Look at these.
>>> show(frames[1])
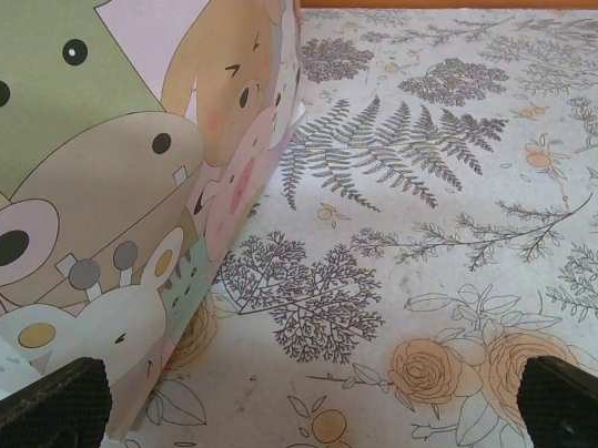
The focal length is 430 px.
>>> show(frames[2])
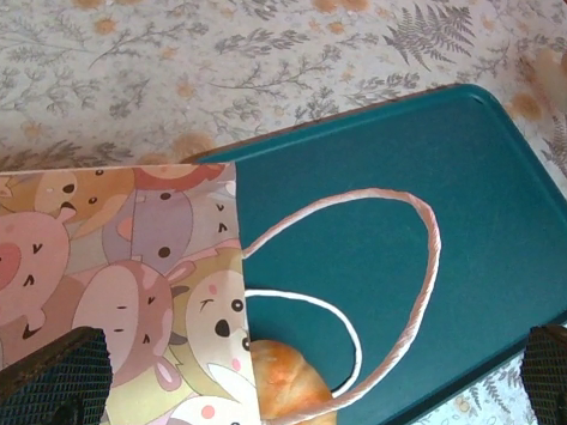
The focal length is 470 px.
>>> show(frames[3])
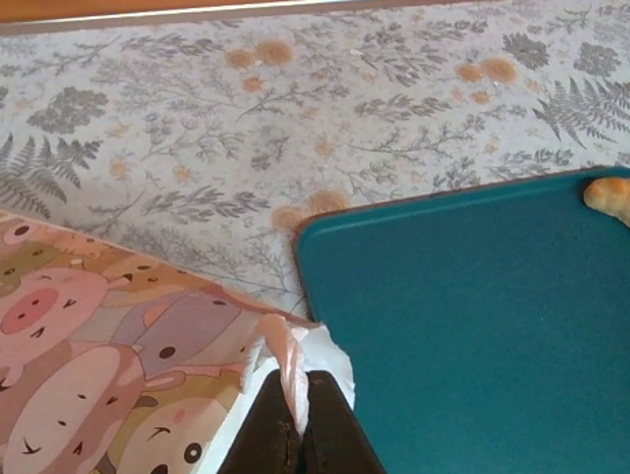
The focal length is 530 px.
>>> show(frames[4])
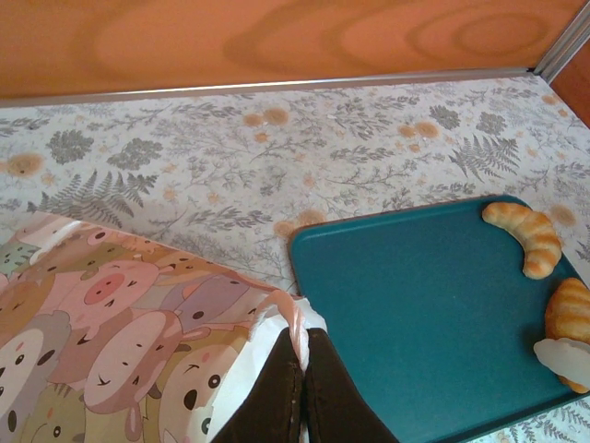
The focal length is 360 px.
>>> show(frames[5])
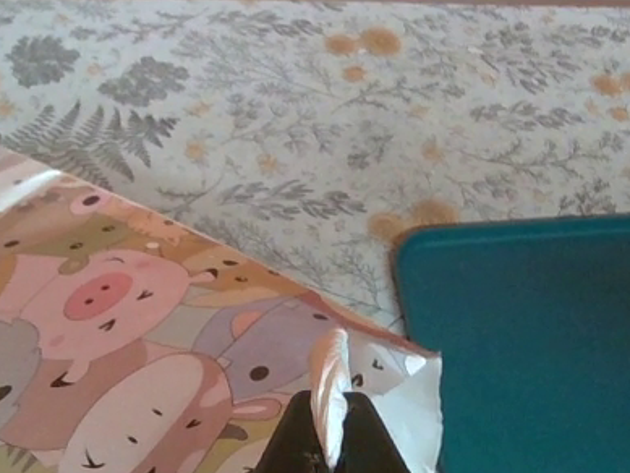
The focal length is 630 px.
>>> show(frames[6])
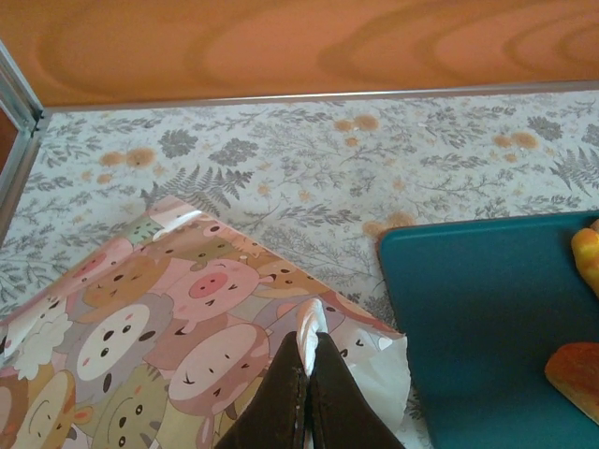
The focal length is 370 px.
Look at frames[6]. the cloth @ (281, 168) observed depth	21.0 in
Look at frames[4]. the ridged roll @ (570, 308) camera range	16.8 in
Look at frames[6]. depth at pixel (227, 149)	21.7 in
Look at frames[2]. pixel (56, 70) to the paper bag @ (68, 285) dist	11.7 in
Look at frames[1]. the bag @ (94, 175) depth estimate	4.0 in
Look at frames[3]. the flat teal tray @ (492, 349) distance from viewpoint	17.2 in
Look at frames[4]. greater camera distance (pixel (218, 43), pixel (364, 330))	pixel (218, 43)
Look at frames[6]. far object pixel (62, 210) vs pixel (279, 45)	pixel (279, 45)
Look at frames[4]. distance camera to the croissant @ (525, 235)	19.2 in
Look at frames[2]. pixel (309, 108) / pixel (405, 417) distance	11.7 in
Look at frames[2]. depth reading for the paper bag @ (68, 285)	8.3 in
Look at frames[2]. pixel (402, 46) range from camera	21.3 in
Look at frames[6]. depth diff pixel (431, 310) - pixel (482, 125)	-7.7 in
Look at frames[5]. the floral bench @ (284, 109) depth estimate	20.7 in
